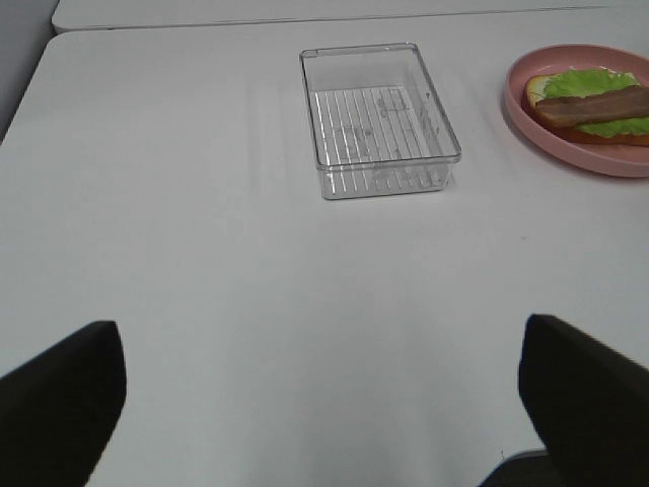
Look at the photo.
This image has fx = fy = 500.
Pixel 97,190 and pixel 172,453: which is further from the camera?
pixel 97,190
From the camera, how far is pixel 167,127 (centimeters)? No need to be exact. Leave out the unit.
55
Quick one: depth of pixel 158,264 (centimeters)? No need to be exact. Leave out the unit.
43
